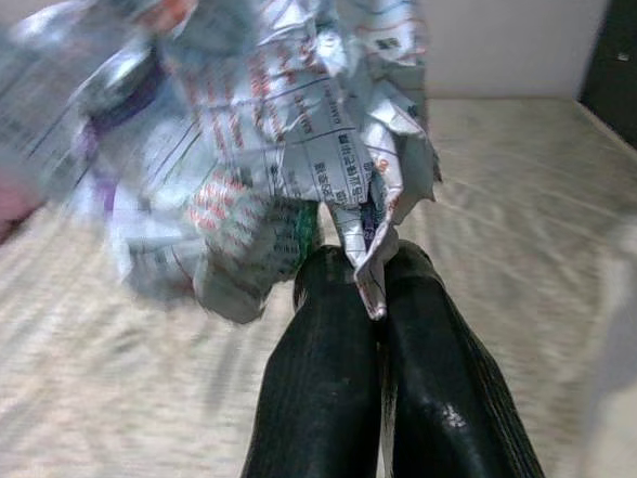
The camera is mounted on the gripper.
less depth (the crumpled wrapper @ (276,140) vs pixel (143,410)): The crumpled wrapper @ (276,140)
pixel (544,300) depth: 61.1 centimetres
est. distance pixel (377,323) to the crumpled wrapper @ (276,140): 4.1 centimetres
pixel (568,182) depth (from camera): 86.0 centimetres
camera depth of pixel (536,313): 59.3 centimetres
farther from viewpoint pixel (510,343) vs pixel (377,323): Pixel (510,343)
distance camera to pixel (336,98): 8.3 centimetres
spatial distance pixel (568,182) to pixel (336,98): 92.2 centimetres
